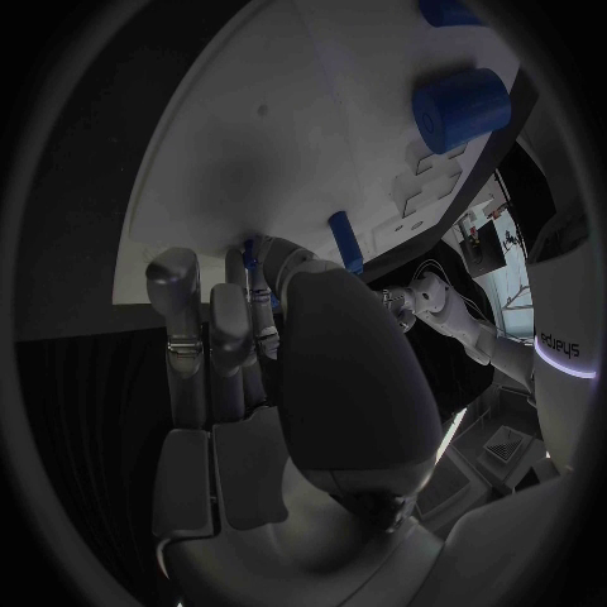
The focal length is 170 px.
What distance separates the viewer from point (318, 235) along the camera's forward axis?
0.150 metres

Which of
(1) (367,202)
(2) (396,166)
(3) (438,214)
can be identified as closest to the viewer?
(2) (396,166)

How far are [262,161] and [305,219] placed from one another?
0.191ft

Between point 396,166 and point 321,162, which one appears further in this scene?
point 396,166

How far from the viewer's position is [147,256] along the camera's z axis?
0.094 m

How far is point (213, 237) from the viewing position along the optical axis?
3.69 inches

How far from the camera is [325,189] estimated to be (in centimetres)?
9.9

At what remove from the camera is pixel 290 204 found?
99mm

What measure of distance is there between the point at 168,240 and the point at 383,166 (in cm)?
15.6

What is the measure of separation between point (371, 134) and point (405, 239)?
0.276 metres

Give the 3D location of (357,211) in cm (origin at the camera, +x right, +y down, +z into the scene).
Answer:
(5.0, -6.4, 13.6)

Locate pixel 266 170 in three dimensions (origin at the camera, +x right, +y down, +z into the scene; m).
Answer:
(-0.016, -0.051, 0.071)

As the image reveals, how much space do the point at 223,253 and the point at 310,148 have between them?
82 millimetres

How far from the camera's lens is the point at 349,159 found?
83 mm

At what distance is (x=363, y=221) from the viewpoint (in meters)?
0.186

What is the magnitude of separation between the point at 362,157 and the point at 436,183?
3.61 inches

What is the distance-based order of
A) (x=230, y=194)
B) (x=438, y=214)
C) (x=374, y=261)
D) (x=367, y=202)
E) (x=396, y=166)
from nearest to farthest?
(x=230, y=194), (x=396, y=166), (x=367, y=202), (x=438, y=214), (x=374, y=261)

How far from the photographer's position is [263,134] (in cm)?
5.5

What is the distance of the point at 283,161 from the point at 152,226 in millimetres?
70

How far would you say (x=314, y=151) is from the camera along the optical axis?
0.071 meters

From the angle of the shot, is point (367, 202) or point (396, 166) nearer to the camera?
point (396, 166)

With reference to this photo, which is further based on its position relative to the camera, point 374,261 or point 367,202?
point 374,261

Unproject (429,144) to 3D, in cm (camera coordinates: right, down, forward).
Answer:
(7.8, -7.6, 6.7)
